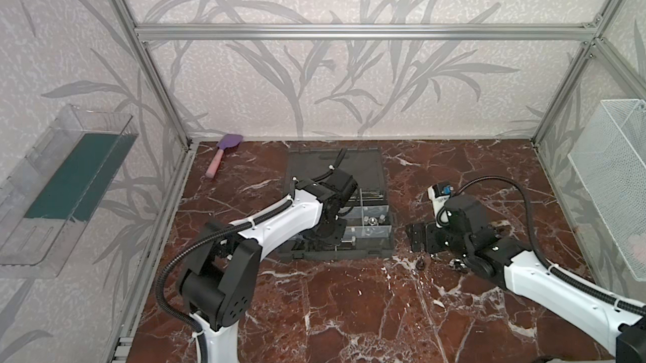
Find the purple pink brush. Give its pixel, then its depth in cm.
(230, 139), 125.5 cm
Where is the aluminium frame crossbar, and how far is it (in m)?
(526, 32), 0.964 m
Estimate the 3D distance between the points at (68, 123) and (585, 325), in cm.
99.2
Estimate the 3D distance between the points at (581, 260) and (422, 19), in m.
0.755
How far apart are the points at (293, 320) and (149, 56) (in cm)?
79.6
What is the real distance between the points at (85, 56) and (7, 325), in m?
0.551
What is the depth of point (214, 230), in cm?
51.6
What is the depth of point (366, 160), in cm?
118.2
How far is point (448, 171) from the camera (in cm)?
117.0
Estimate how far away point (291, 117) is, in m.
1.223
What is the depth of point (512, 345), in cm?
83.8
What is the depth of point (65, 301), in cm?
76.1
